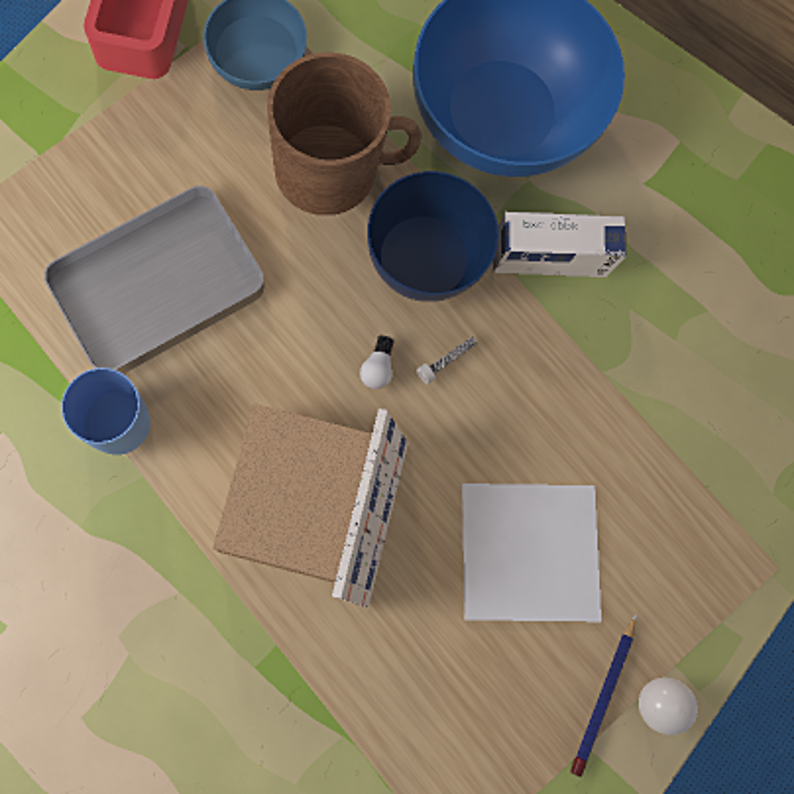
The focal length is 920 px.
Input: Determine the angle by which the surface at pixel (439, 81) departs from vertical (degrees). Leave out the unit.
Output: 50
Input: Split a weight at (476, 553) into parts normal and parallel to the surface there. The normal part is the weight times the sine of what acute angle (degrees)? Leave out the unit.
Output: 90
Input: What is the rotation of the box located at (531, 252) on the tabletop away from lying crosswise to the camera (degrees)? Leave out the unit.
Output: 1
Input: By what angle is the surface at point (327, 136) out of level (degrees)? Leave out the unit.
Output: 2
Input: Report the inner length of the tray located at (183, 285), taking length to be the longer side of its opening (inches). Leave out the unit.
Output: 5.9
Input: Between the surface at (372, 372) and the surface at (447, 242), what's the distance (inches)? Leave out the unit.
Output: 5.3
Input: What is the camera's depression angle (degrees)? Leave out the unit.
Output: 76
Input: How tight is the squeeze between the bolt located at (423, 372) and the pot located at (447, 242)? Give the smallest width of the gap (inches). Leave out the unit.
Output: 1.4
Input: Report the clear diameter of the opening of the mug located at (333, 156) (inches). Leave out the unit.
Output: 3.3
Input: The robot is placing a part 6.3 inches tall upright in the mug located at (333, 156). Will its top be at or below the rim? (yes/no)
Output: no
